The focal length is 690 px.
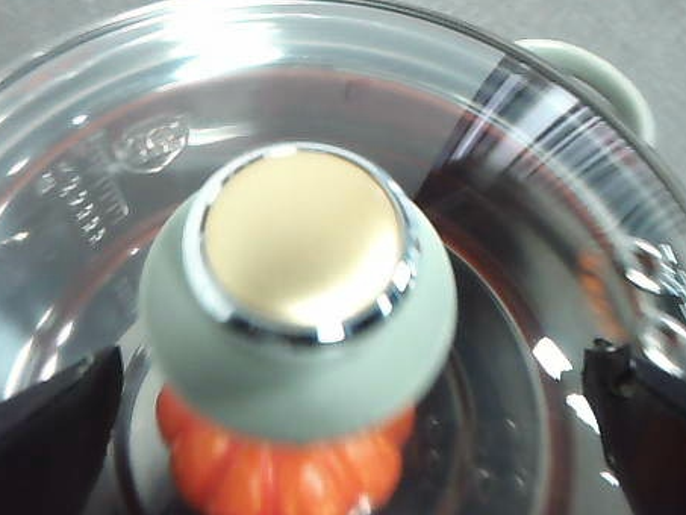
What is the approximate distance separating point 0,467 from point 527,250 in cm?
20.0

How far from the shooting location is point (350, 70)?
24.1cm

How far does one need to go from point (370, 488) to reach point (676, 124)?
0.981 feet

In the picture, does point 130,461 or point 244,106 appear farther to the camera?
point 130,461

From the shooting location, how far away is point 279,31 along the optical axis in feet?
0.773

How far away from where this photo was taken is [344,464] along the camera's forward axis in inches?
8.53

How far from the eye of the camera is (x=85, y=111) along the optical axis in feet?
0.731

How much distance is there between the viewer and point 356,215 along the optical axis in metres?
0.143

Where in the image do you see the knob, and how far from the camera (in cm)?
(299,273), 13.7 cm

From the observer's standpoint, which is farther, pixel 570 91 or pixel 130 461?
pixel 130 461

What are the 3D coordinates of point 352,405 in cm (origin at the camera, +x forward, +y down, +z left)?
(14.8, 3.1, -0.2)

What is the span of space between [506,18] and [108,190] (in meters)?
0.298

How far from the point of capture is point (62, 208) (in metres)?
0.230

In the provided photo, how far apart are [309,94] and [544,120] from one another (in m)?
0.083

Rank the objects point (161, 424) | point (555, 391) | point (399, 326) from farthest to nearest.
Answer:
point (555, 391), point (161, 424), point (399, 326)

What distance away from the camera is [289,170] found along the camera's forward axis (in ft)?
0.480

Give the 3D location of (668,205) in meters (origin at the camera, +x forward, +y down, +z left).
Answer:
(0.218, -0.017, -0.104)

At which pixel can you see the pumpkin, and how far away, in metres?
(279, 485), 0.210 metres

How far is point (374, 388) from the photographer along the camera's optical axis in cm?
15.0
